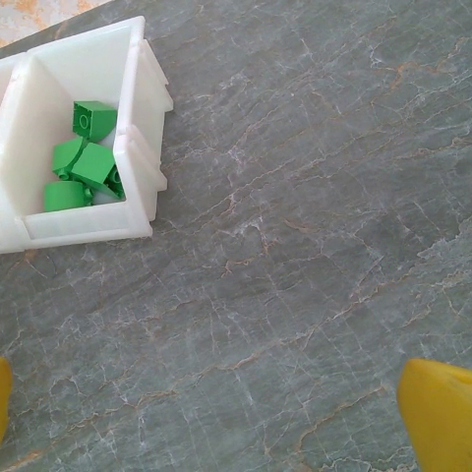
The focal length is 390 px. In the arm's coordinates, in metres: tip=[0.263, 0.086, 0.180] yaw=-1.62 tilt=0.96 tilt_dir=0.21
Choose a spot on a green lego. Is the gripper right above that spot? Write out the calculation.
Green lego: at (61, 194)
Going straight down, the gripper lands at: (300, 405)
Error right in the picture ≈ -0.179 m
Error up in the picture ≈ 0.168 m
Picture right, in the arm's axes = (cos(yaw), sin(yaw)) = (cos(-1.62), sin(-1.62)) = (-0.049, -0.999)
Picture up, in the arm's axes = (-sin(yaw), cos(yaw)) = (0.999, -0.049)
Move = error right * picture right + error up * picture up = -0.179 * (-0.049, -0.999) + 0.168 * (0.999, -0.049) = (0.177, 0.171) m
Goal = tip + move = (0.263, 0.086) + (0.177, 0.171) = (0.440, 0.257) m
Distance to move = sqrt(0.177^2 + 0.171^2) = 0.246 m
Lined up (within 0.02 m)? 0.246 >= 0.02, so no
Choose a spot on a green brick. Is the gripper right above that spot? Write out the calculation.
Green brick: at (66, 152)
Going straight down, the gripper lands at: (300, 405)
Error right in the picture ≈ -0.177 m
Error up in the picture ≈ 0.208 m
Picture right, in the arm's axes = (cos(yaw), sin(yaw)) = (cos(-1.62), sin(-1.62)) = (-0.049, -0.999)
Picture up, in the arm's axes = (-sin(yaw), cos(yaw)) = (0.999, -0.049)
Move = error right * picture right + error up * picture up = -0.177 * (-0.049, -0.999) + 0.208 * (0.999, -0.049) = (0.216, 0.167) m
Goal = tip + move = (0.263, 0.086) + (0.216, 0.167) = (0.479, 0.253) m
Distance to move = sqrt(0.216^2 + 0.167^2) = 0.273 m
Lined up (within 0.02 m)? 0.273 >= 0.02, so no
